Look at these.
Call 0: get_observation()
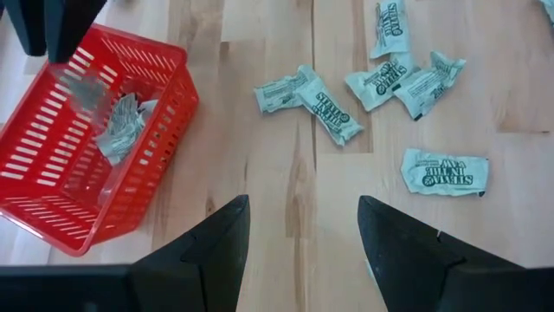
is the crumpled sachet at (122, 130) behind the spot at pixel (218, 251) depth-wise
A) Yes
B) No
A)
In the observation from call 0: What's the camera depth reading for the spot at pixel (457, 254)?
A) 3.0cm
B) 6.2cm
B)
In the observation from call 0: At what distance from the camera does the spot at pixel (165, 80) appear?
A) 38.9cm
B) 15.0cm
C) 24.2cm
C)
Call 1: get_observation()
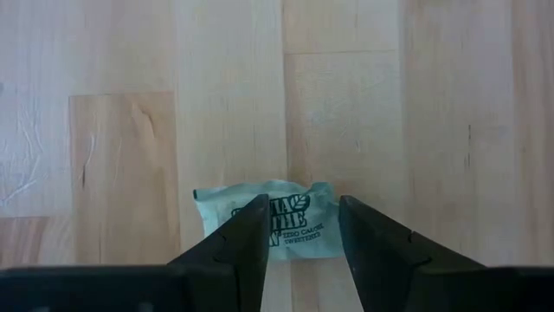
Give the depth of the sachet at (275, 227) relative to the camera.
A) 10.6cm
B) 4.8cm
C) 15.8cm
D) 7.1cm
A)
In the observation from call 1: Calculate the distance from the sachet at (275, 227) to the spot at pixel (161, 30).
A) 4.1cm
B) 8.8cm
B)
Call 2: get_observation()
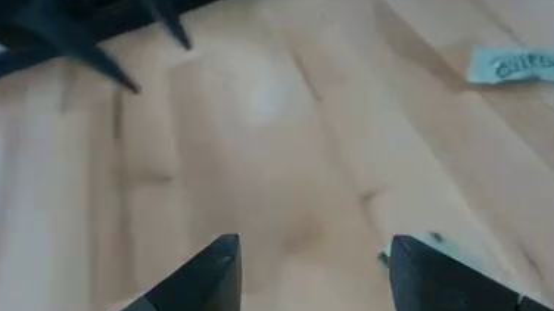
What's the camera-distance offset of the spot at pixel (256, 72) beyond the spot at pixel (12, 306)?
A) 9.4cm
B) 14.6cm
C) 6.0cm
A)
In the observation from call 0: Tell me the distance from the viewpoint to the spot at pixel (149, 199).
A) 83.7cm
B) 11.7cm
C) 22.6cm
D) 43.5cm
C)
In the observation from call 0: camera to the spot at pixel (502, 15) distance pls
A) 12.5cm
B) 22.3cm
B)
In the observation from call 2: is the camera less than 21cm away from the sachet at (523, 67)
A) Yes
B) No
B)
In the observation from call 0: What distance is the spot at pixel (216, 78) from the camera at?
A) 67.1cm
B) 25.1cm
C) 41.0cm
B)
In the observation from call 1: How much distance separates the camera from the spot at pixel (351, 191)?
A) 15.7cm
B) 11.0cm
B)
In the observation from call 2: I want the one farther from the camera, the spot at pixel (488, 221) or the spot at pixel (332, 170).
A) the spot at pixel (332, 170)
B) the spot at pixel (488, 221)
A)
